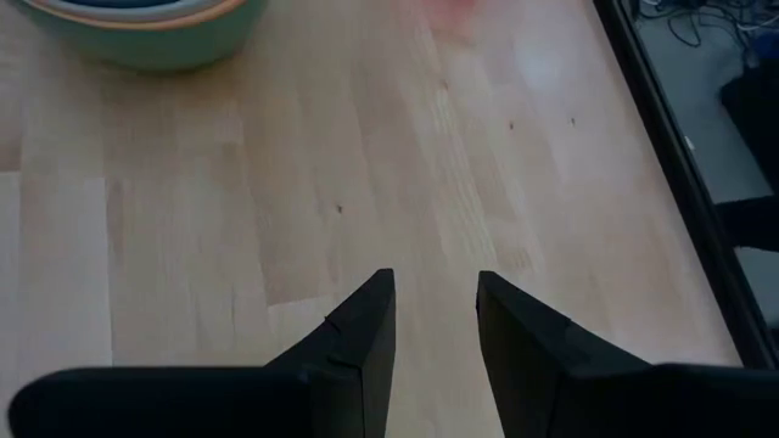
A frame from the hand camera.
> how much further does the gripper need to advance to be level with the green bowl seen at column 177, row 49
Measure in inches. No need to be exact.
7 inches
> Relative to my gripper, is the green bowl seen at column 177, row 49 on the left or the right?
left
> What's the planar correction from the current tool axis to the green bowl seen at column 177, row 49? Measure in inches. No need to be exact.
6 inches left and 3 inches up
